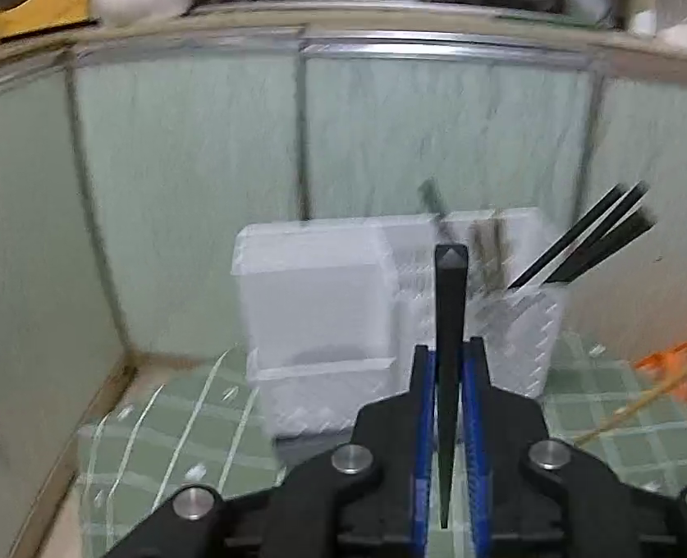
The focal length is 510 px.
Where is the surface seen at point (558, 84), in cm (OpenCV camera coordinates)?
(31.3, -29.0, 66.2)

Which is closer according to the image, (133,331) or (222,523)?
(222,523)

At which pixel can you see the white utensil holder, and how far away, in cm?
[361,326], 36.0 cm

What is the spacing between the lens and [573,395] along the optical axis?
46.6 centimetres

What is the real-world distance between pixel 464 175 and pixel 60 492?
96.1 centimetres

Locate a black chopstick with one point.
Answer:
(449,317)

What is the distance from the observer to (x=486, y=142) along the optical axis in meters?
0.732

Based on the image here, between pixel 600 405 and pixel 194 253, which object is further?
pixel 194 253

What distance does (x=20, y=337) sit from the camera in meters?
0.740

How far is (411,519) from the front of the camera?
69 millimetres

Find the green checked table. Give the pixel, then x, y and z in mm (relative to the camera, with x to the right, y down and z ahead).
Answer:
[246, 432], at (-93, 141, 447)

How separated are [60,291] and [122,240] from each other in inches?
6.60

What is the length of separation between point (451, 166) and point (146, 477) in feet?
2.010

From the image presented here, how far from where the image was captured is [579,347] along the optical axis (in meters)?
0.527

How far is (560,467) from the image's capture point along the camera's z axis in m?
0.070

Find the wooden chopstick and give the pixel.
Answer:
[681, 375]

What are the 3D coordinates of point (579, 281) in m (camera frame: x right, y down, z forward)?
(0.412, 0.009, 0.817)

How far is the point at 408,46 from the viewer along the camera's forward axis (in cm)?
67.6

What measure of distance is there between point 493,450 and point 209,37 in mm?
789

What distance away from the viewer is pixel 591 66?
633mm

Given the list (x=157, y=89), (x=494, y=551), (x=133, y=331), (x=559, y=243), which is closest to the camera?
(x=494, y=551)
